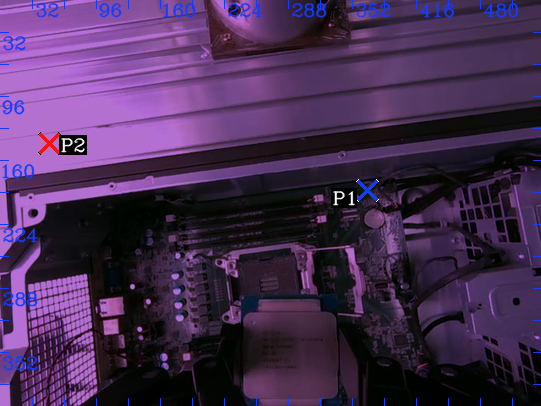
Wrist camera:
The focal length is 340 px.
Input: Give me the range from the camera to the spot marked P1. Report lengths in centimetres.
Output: The image puts the spot marked P1 at a depth of 34.4 centimetres.
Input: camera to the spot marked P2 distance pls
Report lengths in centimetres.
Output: By my estimate, the spot marked P2 is 37.5 centimetres from the camera.
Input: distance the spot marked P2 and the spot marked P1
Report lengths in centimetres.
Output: A string stretched from the spot marked P2 to the spot marked P1 would measure 35.6 centimetres.
